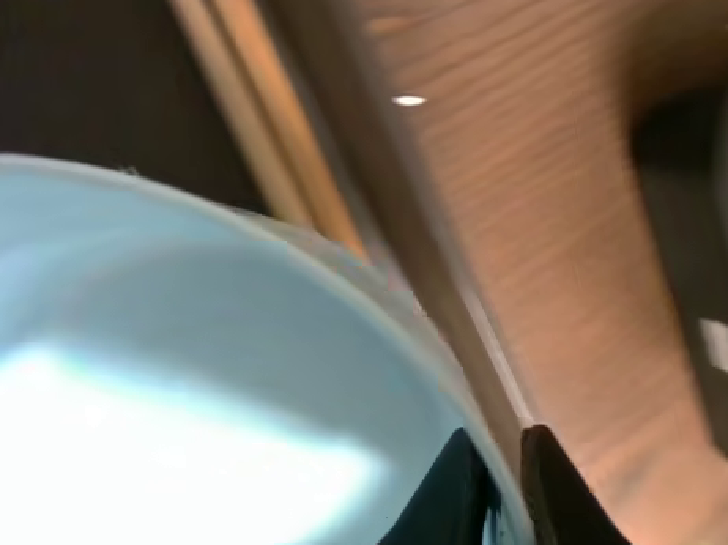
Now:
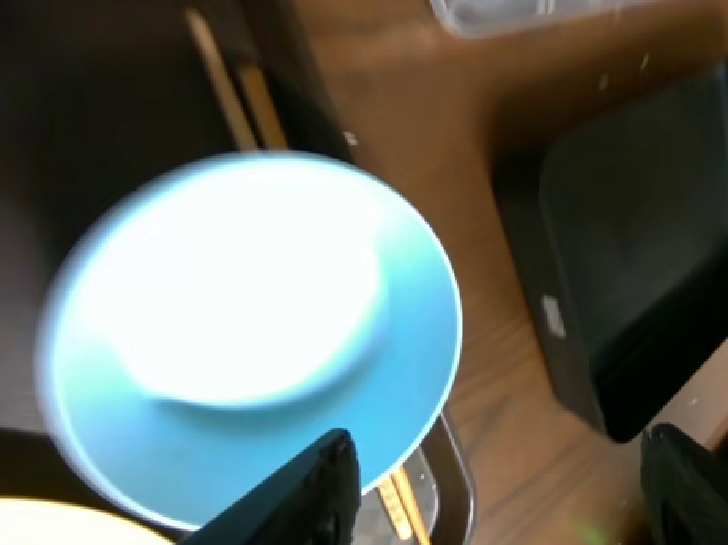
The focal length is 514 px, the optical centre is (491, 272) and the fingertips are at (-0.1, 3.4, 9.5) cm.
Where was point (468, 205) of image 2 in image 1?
[592, 186]
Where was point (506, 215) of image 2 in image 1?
[650, 195]
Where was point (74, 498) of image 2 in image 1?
out of view
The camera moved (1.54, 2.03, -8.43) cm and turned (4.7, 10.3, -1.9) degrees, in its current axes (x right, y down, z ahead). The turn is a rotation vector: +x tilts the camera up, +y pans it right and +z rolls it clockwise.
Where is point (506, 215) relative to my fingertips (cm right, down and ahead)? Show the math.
Same point in image 1: (650, 195)
Lens distortion: small
Without the rotation = (650, 195) rotated by (-4.7, -10.3, 1.9) degrees = (554, 243)
Parallax in x = 554 - 506 = 48 px
Pixels from centre = 554 - 491 = 63 px
Depth = (focal length * move right - pixels from centre * move ahead) / parallax = (514 * 1.54 - 63 * (-8.43)) / 48 = (791.56 - (-531.09)) / 48 = 1322.65 / 48 = 27.6 cm
Right of the camera = (x - centre x) * depth / focal length = (506 - 491) * 27.6 / 514 = 0.8 cm
Down from the camera = (y - centre y) * depth / focal length = (215 - 272) * 27.6 / 514 = -3.1 cm
Offset = (right, down, depth) - fingertips = (0.8, -3.1, 27.6) - (-0.1, 3.4, 9.5) = (0.9, -6.5, 18.1) cm
Is that point where the fingertips would close? no
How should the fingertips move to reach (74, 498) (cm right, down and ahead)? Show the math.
Same point in image 1: out of view, so can't triangulate
Estimated depth ~ 16.8 cm
Right of the camera ~ -13.8 cm
Down from the camera ~ 7.5 cm
Offset = (right, down, depth) - fingertips = (-13.8, 7.5, 16.8) - (-0.1, 3.4, 9.5) = (-13.7, 4.1, 7.3) cm
Is that point where the fingertips would close? no
